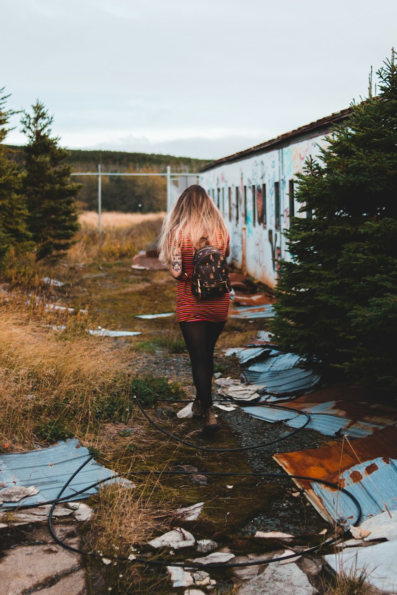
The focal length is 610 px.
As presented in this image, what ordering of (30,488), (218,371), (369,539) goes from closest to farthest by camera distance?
(369,539), (30,488), (218,371)

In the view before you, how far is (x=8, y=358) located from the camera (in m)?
5.94

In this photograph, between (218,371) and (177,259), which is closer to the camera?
(177,259)

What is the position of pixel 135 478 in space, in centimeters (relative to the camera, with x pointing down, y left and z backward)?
(126, 44, -428)

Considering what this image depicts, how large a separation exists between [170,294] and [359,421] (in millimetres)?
9186

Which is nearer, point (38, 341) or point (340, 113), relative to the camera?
point (38, 341)

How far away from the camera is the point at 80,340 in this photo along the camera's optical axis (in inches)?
289

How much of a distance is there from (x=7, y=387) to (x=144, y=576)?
2.75 m

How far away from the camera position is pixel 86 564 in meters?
3.26

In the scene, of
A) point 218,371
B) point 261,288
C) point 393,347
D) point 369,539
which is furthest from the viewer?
point 261,288

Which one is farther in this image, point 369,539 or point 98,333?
point 98,333

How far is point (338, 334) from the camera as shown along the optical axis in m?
5.46

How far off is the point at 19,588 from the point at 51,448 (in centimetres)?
183

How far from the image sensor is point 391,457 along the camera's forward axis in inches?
166

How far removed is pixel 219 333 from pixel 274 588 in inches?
95.1

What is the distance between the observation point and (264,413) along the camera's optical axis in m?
5.82

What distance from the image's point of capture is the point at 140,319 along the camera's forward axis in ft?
35.7

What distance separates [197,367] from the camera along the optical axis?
519 cm

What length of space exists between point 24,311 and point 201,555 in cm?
628

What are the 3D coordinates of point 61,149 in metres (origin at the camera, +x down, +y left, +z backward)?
(-3.87, 3.57, -15.92)

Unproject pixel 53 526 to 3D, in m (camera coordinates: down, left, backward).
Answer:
(1.38, 0.87, -3.69)

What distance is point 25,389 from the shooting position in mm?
5481

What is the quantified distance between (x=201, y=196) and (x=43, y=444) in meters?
2.40
